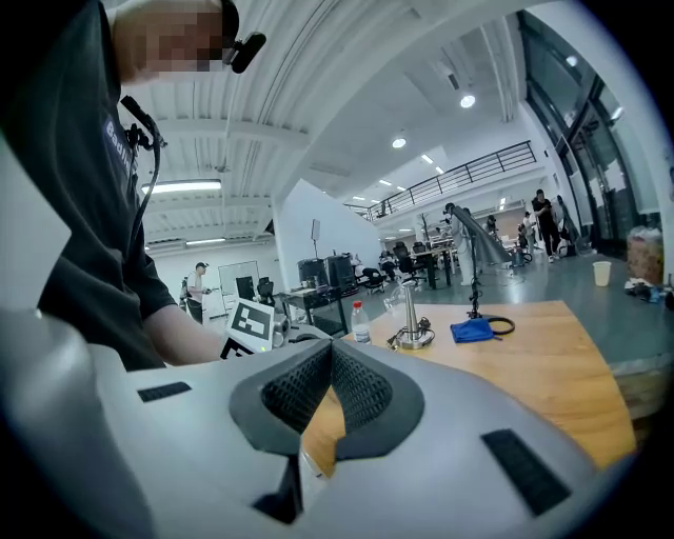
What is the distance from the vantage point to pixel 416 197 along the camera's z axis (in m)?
5.333

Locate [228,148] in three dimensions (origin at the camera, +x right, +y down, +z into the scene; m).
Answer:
(-1.277, -1.381, 1.398)

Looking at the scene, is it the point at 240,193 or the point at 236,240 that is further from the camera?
the point at 236,240

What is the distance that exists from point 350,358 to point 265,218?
4.537 m

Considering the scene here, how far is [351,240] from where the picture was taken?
446.9cm

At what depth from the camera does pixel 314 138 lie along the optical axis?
1.687 metres

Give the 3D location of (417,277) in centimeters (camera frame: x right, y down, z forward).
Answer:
(197.2, 27.2, 363.5)

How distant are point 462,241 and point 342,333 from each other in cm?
254.3

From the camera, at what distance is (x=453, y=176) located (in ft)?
14.358

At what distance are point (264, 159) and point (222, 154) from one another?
0.650 meters

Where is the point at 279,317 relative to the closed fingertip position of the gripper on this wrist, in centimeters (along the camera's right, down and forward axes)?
(-8.1, 2.6, 12.5)

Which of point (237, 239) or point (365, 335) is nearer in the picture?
point (365, 335)

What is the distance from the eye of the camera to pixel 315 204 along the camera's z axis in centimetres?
387.3

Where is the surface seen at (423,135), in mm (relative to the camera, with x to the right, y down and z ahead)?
(2347, -3535, 3245)

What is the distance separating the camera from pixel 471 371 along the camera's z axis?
33.1cm

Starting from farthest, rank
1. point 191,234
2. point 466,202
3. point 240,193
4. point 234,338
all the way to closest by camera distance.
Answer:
point 466,202 → point 191,234 → point 240,193 → point 234,338

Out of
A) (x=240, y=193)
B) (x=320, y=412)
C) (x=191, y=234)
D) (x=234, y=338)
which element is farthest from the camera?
(x=191, y=234)

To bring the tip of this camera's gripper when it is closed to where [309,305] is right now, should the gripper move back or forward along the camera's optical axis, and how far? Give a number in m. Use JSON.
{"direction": "forward", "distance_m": 1.668}

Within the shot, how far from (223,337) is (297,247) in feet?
11.332

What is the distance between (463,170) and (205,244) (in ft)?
27.709

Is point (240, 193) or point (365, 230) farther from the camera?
point (365, 230)

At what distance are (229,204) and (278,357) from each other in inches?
148.56

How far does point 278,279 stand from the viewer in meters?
4.658

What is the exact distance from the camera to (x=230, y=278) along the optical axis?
3.991 m

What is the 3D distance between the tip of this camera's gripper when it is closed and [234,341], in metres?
0.134

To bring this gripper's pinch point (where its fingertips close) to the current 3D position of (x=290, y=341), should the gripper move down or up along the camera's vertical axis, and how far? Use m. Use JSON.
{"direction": "down", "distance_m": 0.067}

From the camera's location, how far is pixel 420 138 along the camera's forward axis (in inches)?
131.33
